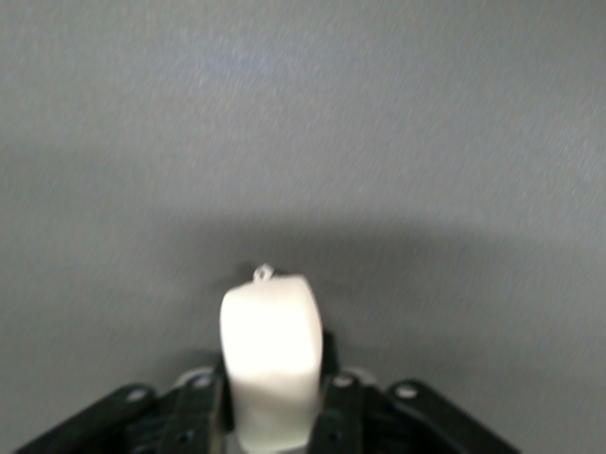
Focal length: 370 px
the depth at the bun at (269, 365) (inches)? 5 in
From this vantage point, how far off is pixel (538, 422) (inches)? 7 in
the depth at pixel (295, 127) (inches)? 6 in
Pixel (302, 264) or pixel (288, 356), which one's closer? Pixel (288, 356)
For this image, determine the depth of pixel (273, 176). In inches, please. 6 in
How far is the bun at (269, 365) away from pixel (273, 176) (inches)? 3 in
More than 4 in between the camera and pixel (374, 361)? Yes
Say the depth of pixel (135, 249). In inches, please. 6 in
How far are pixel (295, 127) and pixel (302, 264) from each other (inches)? 2 in
